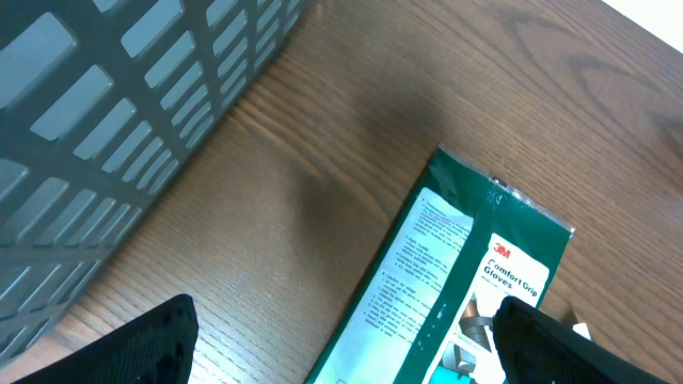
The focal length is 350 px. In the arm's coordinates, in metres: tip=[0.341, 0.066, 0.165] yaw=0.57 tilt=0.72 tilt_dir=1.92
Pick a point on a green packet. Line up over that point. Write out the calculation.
Green packet: at (473, 245)
Spot straight below the gripper: (296, 292)
Error right in the picture ~ 0.139 m
Error up in the picture ~ 0.038 m
Picture right, in the arm's axes = (cos(yaw), sin(yaw)) = (cos(0.57), sin(0.57)) = (0.842, 0.540)
Picture up, in the arm's axes = (-sin(yaw), cos(yaw)) = (-0.540, 0.842)
Move = error right * picture right + error up * picture up = 0.139 * (0.842, 0.540) + 0.038 * (-0.540, 0.842) = (0.097, 0.107) m
Goal = tip + move = (0.341, 0.066) + (0.097, 0.107) = (0.438, 0.173) m
Length of the move = sqrt(0.097**2 + 0.107**2) = 0.144 m
Lined up before moving (within 0.02 m)? 0.144 >= 0.02, so no
